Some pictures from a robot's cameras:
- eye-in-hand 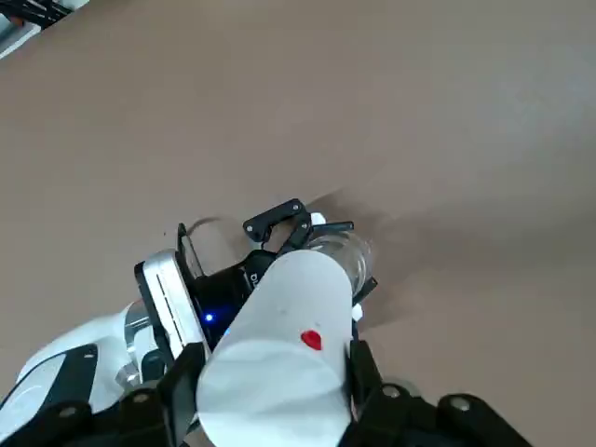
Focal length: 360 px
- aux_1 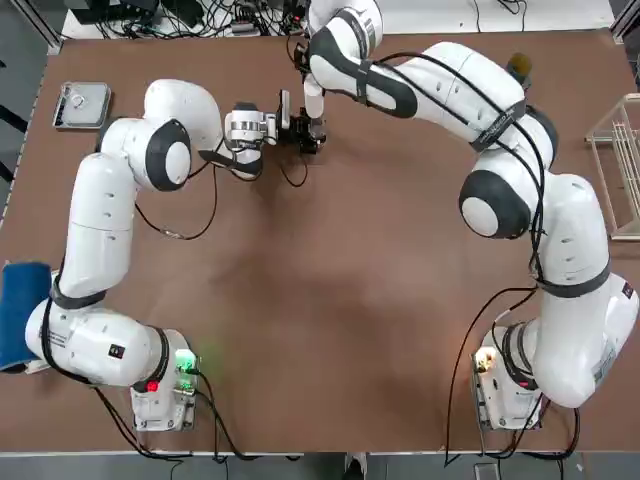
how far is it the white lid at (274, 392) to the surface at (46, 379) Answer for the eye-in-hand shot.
about 25.0 centimeters

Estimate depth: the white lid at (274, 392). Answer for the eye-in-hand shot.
about 12.2 centimeters

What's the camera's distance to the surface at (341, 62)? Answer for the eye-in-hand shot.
about 36.9 centimeters

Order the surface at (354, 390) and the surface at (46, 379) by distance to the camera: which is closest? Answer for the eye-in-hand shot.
the surface at (354, 390)

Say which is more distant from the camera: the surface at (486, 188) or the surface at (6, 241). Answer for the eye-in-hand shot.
the surface at (6, 241)

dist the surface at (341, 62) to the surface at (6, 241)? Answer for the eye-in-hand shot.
about 48.9 centimeters

